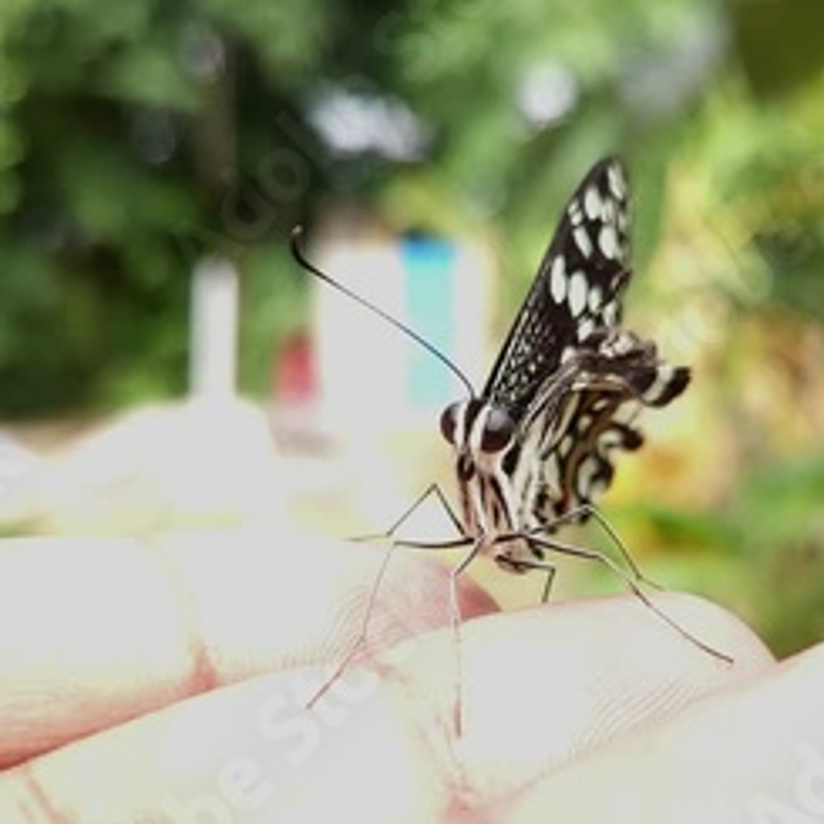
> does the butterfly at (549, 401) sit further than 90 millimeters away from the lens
yes
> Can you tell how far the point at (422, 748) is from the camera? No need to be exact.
Looks like 17 centimeters.
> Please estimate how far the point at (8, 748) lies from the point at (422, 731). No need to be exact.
roughly 3 centimeters
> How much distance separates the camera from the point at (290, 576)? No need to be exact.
About 20 centimeters from the camera.
